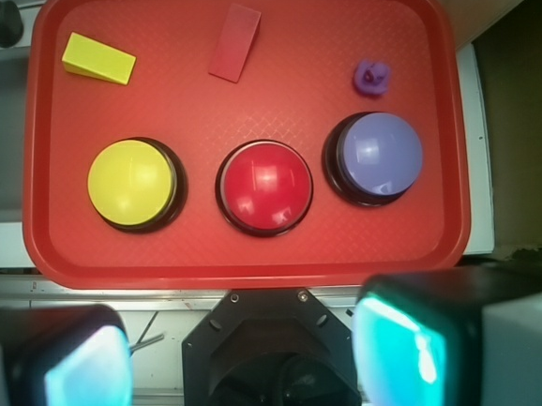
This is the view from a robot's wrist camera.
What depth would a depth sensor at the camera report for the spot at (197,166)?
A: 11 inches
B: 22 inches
A: 11 inches
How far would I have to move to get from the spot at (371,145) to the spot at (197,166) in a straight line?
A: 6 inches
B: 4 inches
A: 6 inches
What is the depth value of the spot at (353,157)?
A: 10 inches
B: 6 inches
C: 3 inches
A: 10 inches
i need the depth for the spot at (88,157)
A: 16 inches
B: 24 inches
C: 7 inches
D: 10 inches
D: 10 inches
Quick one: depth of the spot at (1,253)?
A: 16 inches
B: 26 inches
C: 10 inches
C: 10 inches
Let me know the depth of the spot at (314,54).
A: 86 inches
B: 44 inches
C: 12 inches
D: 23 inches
C: 12 inches
